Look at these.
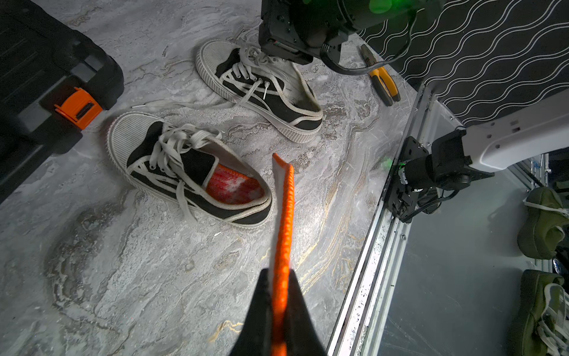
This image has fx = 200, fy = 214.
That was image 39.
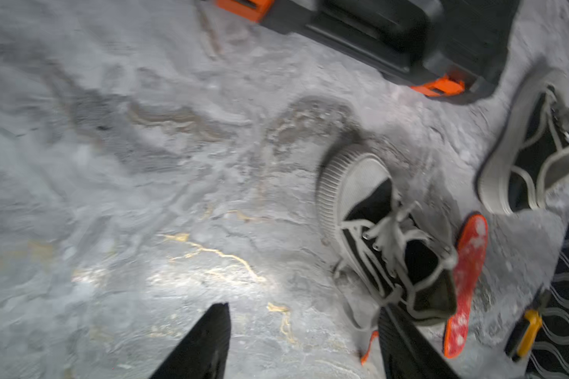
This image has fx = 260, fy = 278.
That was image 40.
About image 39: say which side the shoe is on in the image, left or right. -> left
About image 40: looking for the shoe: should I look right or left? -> right
